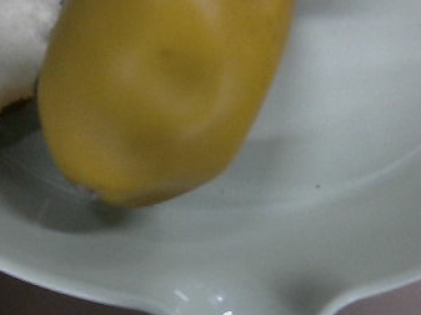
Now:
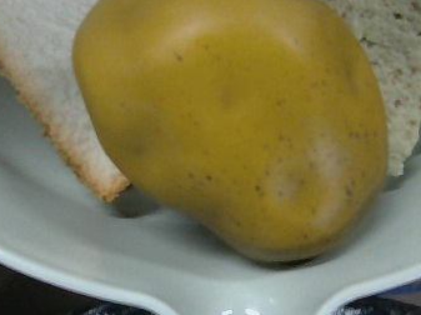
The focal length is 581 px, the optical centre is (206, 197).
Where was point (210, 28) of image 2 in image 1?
out of view
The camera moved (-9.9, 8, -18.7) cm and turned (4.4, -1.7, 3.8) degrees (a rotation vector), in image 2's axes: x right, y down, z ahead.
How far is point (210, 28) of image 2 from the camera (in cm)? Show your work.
Match in image 1: out of view, so can't triangulate
Depth by eye ≈ 13.8 cm
